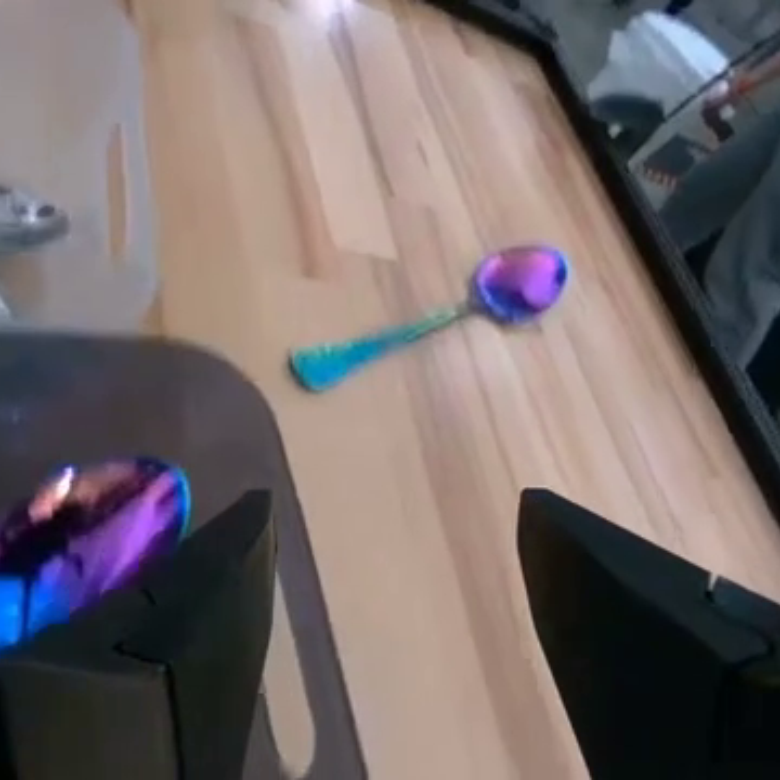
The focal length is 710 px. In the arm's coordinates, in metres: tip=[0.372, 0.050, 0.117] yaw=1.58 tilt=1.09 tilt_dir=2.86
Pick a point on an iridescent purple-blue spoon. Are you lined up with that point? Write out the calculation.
Iridescent purple-blue spoon: at (66, 540)
Going straight down, the gripper lands at: (152, 701)
Gap right in the picture ~ -0.039 m
Gap up in the picture ~ 0.023 m
Picture right, in the arm's axes = (cos(yaw), sin(yaw)) = (cos(1.58), sin(1.58)) = (-0.009, 1.000)
Picture up, in the arm's axes = (-sin(yaw), cos(yaw)) = (-1.000, -0.009)
Move = gap right * picture right + gap up * picture up = -0.039 * (-0.009, 1.000) + 0.023 * (-1.000, -0.009) = (-0.023, -0.039) m
New position = tip + move = (0.372, 0.050) + (-0.023, -0.039) = (0.349, 0.011) m
Distance to move = sqrt((-0.023)**2 + (-0.039)**2) = 0.045 m
Lined up (within 0.02 m)? 0.045 >= 0.02, so no
